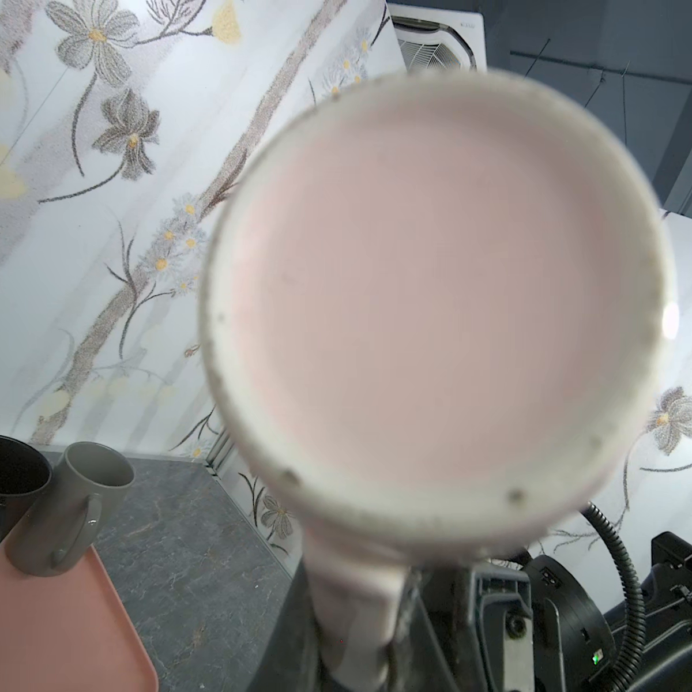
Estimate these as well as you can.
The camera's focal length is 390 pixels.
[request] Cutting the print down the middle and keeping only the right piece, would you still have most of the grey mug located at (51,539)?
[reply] no
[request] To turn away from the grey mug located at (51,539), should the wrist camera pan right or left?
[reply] right
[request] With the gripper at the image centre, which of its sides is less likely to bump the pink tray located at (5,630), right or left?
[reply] right
